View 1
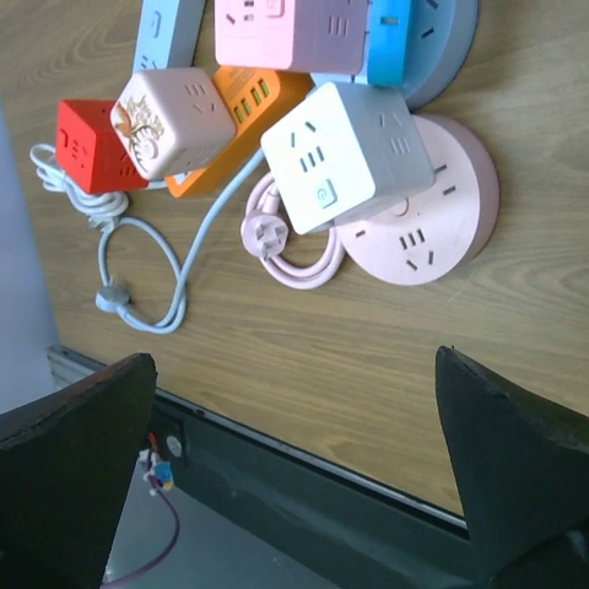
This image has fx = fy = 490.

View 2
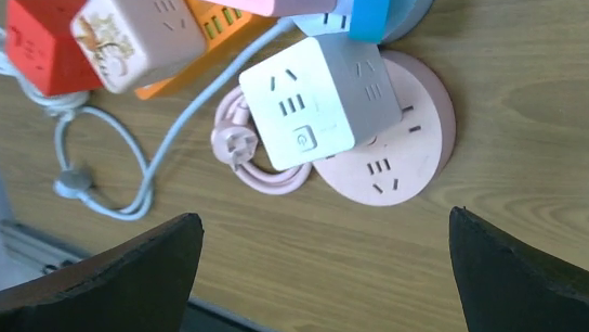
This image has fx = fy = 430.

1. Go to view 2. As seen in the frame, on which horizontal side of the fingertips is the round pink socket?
Right
